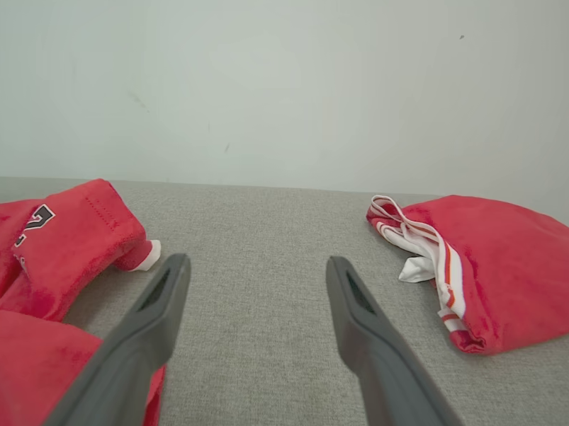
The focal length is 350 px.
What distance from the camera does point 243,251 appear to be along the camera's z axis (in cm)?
30.0

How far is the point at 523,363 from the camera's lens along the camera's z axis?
0.749 feet

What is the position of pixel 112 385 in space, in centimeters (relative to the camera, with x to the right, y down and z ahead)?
(-3.3, 3.3, 6.4)

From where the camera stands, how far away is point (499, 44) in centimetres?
56.8

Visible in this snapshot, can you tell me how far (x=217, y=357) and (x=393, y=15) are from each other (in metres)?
0.556

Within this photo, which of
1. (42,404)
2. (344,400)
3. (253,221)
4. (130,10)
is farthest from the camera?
(130,10)

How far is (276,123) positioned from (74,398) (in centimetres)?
59.3

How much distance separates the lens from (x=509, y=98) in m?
0.605

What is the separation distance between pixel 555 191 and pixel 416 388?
0.789 metres

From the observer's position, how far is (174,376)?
0.197 meters

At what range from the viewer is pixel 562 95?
1.984 ft

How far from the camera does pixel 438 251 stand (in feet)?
0.889

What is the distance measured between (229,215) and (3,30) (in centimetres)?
55.3

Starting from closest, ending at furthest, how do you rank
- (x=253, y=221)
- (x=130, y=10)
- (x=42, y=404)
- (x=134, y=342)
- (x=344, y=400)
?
1. (x=134, y=342)
2. (x=42, y=404)
3. (x=344, y=400)
4. (x=253, y=221)
5. (x=130, y=10)

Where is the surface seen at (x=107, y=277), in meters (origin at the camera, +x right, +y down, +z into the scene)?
(-0.135, 0.050, 0.259)

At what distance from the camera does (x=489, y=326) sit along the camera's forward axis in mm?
220

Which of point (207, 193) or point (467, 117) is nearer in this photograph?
point (207, 193)

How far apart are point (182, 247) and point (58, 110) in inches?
19.54

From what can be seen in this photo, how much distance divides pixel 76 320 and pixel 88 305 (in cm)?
1.3

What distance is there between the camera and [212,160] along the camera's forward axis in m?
0.652

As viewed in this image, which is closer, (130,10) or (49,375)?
(49,375)

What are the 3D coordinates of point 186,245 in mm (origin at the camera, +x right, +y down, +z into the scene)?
(-87, 29, 305)
